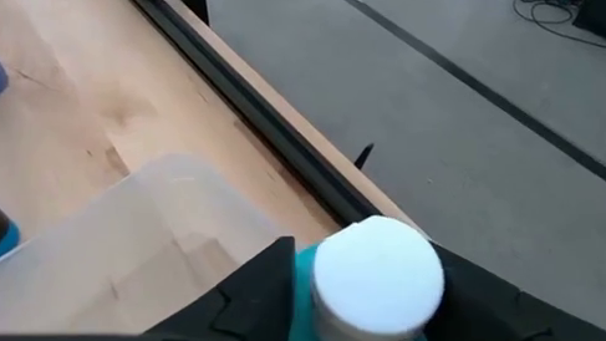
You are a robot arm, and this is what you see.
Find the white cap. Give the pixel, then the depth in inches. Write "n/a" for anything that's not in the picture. (377, 278), 3.3 in
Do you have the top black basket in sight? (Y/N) N.
